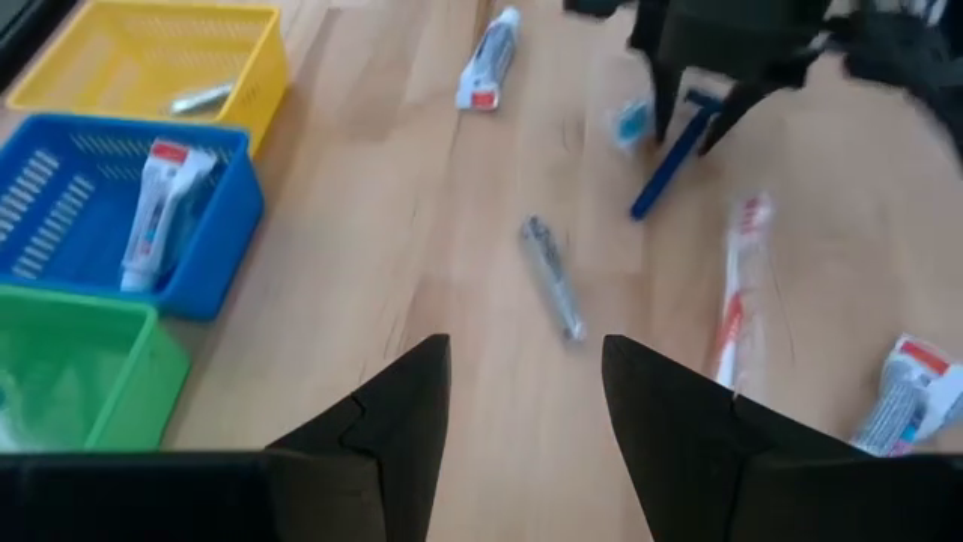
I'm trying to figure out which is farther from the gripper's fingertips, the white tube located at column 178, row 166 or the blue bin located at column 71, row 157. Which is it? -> blue bin
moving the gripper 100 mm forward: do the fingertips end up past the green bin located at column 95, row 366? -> No.
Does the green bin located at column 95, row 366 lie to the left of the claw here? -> Yes.
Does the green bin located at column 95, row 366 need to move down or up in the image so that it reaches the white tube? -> up
